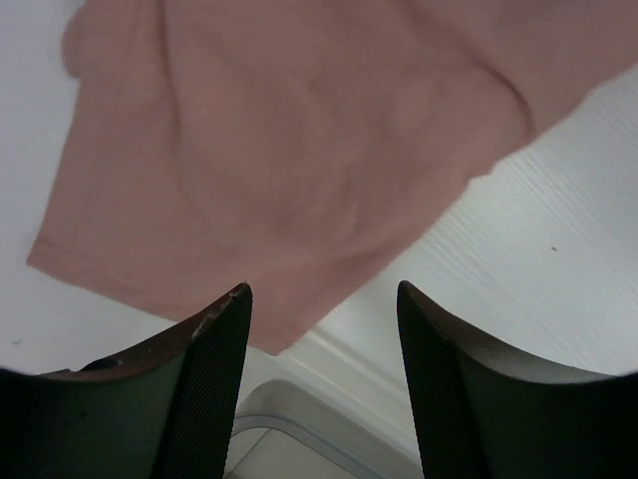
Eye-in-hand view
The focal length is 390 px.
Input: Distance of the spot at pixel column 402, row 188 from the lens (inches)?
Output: The spot at pixel column 402, row 188 sits about 11.2 inches away.
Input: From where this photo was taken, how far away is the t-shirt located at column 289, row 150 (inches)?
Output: It's about 11.0 inches away.
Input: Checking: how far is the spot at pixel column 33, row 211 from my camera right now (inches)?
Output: It's about 11.5 inches away.
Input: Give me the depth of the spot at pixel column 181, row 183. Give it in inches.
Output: 11.3 inches from the camera.
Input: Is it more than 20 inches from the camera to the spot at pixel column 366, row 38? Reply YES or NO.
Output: NO
